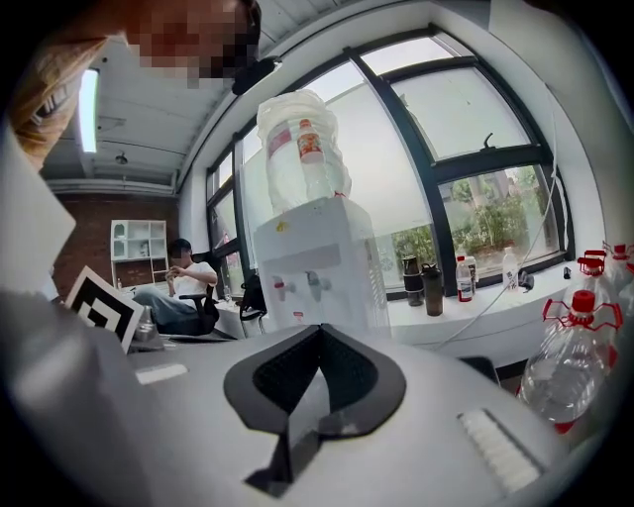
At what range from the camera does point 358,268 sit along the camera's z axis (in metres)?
0.27

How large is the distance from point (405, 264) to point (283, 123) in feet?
2.46

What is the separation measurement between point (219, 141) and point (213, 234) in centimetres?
135.5

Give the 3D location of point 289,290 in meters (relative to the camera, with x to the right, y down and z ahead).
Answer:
(-0.077, 0.108, 0.400)

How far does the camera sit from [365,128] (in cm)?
81.8

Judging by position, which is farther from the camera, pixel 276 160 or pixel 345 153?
pixel 345 153

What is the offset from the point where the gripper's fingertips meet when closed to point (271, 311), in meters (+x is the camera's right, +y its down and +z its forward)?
(-0.127, 0.123, 0.302)

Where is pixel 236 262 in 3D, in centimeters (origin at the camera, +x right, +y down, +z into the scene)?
(-105.2, 15.1, 178.6)

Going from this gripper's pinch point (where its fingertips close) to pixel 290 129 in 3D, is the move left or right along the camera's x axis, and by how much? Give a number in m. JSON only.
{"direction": "left", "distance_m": 0.073}

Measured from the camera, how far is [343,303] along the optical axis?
0.32 m

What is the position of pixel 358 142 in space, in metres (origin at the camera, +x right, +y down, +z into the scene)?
(0.270, -0.734, 0.857)

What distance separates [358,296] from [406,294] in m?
0.63

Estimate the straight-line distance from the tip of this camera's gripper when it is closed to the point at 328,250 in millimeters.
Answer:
209

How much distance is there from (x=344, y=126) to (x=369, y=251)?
1.05m

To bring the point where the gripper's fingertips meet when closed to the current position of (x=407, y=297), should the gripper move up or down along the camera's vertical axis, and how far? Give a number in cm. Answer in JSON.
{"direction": "down", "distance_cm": 17.9}

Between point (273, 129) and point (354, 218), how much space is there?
1.316 feet

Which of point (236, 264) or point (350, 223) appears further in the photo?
point (236, 264)

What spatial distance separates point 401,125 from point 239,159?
5.799 ft

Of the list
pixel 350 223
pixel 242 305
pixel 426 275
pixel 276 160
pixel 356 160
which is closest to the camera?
pixel 350 223

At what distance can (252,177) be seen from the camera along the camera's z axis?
4.836 feet

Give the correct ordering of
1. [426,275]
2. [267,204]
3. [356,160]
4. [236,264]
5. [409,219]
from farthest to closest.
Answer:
[236,264] → [267,204] → [356,160] → [409,219] → [426,275]

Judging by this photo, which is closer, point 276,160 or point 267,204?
point 276,160

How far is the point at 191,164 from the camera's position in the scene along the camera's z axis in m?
1.86

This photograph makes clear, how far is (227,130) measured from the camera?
1.44m

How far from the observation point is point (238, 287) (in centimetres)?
181.5

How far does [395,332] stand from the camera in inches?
20.22

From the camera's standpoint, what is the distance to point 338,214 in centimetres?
28.0
